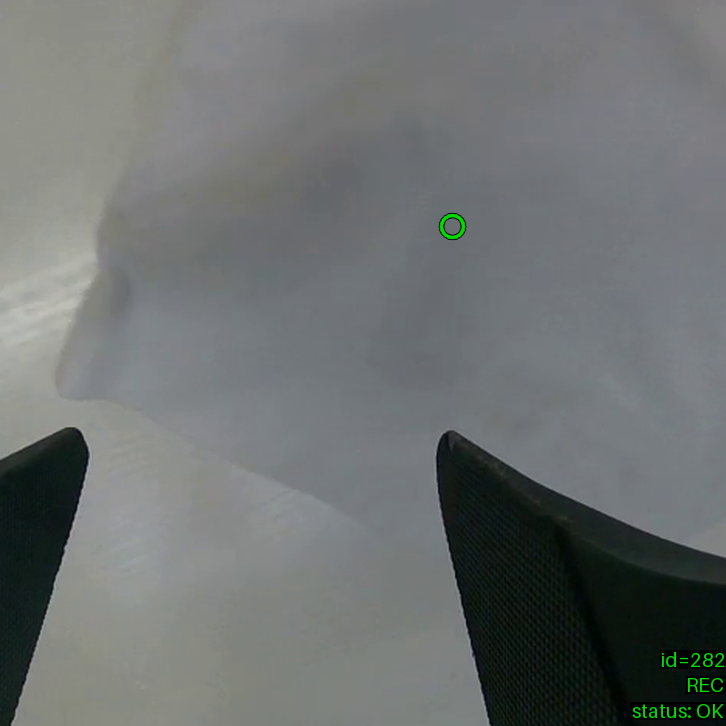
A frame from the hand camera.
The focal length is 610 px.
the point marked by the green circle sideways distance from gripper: right 7.5 cm
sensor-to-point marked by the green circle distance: 25.0 cm
